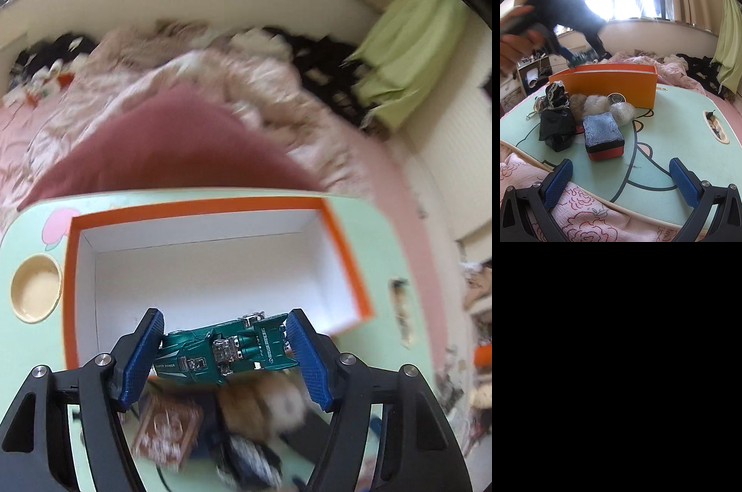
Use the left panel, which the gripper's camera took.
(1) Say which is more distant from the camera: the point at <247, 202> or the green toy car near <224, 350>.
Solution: point at <247, 202>
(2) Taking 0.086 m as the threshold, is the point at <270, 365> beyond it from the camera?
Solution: Yes
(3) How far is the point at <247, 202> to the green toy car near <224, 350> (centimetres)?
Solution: 14.9
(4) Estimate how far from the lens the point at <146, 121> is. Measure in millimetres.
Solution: 256
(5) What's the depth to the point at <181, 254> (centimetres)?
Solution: 23.5
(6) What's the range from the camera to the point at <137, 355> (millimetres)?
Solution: 72
